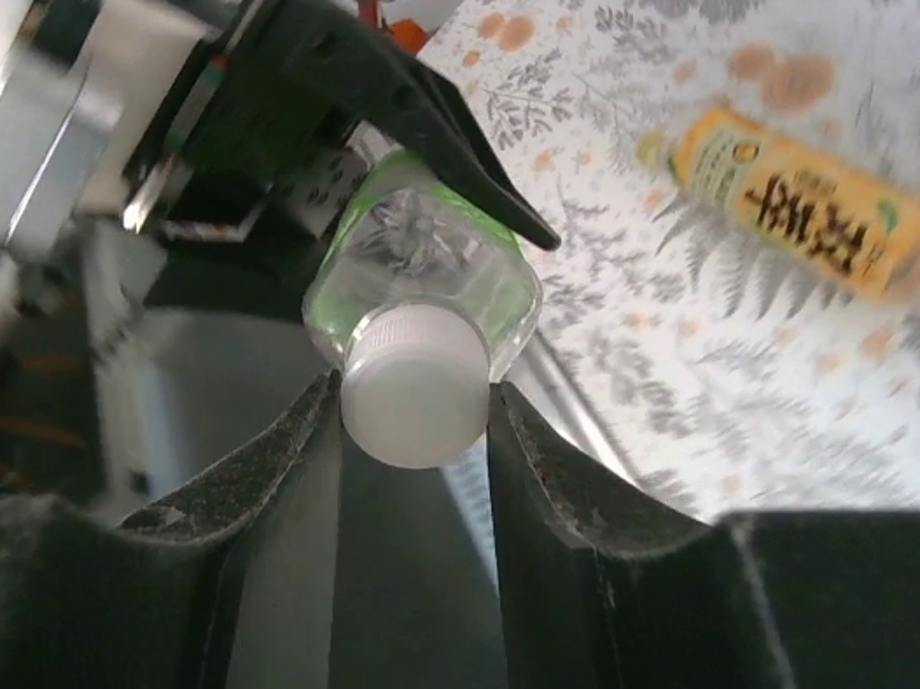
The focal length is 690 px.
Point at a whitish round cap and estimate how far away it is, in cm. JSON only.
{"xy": [417, 364], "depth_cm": 13.8}
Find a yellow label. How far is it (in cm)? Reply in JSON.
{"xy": [871, 235], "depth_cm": 36.3}
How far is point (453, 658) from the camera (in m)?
0.513
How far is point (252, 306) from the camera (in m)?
0.226
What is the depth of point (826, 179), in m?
0.387
